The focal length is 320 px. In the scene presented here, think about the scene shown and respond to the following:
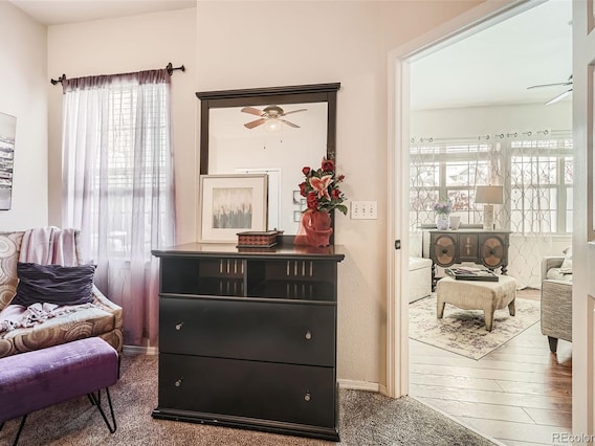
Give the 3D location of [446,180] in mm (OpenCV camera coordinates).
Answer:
(2345, -669, 5200)

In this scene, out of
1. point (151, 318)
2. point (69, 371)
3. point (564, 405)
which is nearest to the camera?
point (69, 371)

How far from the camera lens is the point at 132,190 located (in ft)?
8.47

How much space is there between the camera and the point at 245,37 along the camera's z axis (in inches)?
88.4

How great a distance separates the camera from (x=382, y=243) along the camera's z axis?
2.13 metres

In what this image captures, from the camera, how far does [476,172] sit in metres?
5.07

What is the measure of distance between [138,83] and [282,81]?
4.12 ft

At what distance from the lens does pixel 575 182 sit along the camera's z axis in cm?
107

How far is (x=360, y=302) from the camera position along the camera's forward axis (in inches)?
85.1

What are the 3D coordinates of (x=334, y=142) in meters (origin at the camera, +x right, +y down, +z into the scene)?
(0.24, -0.53, 2.16)

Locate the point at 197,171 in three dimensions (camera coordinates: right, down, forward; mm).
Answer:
(-719, -372, 2285)

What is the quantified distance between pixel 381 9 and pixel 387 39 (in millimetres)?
203

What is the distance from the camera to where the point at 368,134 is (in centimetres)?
213

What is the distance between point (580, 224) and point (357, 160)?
1.27 metres

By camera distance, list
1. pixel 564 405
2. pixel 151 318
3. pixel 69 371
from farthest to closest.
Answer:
pixel 151 318 → pixel 564 405 → pixel 69 371

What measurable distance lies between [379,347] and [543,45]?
338cm

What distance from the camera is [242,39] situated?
7.38ft

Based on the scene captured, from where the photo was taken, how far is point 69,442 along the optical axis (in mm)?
1545

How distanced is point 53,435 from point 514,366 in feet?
9.83

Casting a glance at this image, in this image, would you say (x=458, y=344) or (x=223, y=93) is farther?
(x=458, y=344)

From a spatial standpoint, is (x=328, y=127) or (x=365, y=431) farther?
(x=328, y=127)

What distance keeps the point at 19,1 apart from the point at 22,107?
2.60ft

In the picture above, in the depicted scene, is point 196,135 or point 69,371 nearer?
point 69,371
